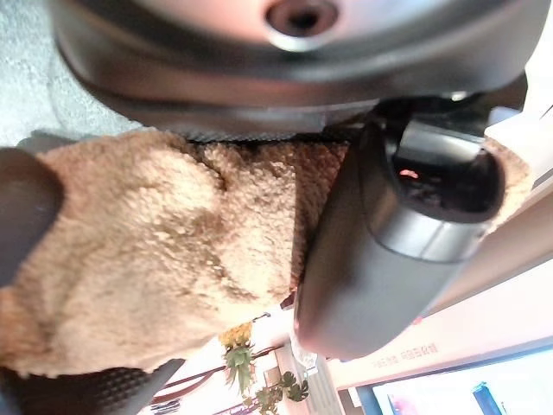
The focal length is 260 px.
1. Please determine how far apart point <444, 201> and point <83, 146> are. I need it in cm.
Best guess: 10.6 cm.
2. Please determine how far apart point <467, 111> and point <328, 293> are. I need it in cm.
Best guess: 6.0 cm.
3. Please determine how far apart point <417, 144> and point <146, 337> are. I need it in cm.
Best guess: 10.2 cm.
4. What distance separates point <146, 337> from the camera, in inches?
About 3.5 in.
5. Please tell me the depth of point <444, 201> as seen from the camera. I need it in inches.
It's 2.4 in away.
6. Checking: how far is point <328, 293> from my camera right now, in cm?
That's 8.2 cm.
